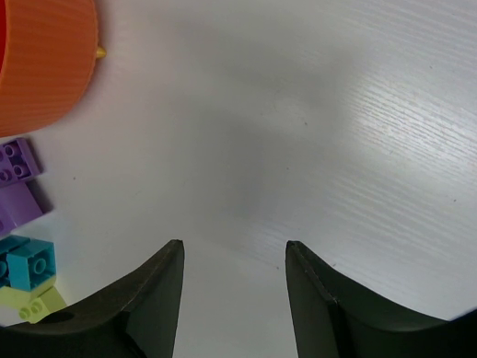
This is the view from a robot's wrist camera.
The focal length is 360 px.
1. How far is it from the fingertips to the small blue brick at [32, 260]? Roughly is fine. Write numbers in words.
Twenty-three centimetres.
